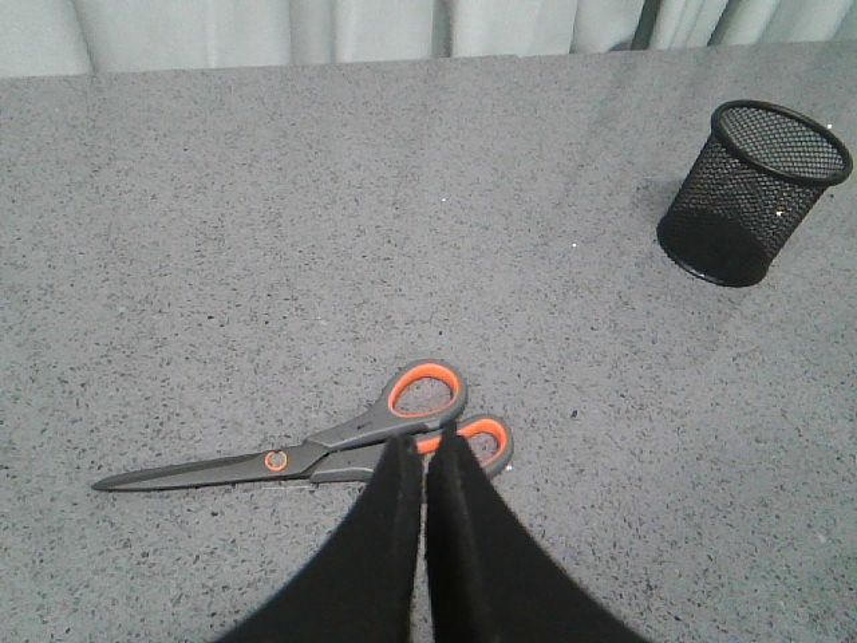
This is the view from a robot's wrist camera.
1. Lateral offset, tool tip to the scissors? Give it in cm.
Left by 4.1cm
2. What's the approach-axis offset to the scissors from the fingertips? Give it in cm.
17.9cm
